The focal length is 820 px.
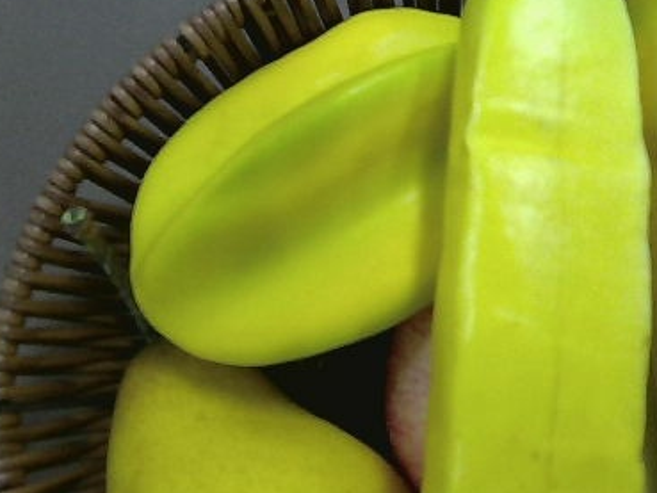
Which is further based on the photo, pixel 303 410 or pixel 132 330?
pixel 132 330

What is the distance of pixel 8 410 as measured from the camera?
18.8cm

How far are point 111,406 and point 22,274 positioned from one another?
0.126ft

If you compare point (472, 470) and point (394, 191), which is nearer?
point (472, 470)

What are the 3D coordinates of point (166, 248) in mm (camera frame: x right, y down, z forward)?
(-32, 0, 170)

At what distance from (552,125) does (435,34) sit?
59 mm

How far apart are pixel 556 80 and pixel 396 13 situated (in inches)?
2.68

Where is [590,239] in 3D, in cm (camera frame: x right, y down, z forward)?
(3.8, -0.1, 11.8)

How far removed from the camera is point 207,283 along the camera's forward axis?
169mm

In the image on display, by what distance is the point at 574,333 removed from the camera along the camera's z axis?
0.381 ft

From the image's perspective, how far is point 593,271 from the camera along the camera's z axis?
117 millimetres

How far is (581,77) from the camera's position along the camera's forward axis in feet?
0.398

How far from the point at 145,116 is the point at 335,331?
7.2 cm

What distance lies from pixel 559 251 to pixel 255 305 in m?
0.070

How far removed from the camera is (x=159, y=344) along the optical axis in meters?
0.189

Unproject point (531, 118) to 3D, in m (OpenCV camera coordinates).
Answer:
(0.030, -0.019, 0.120)

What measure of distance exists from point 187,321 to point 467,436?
7.3 cm

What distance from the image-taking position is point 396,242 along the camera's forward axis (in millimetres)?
163

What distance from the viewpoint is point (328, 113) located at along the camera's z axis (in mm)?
161

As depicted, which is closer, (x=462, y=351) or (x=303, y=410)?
(x=462, y=351)

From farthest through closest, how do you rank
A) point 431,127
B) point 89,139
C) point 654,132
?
point 89,139 > point 431,127 > point 654,132

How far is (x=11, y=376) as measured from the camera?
0.189m

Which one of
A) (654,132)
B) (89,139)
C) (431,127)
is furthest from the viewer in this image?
(89,139)
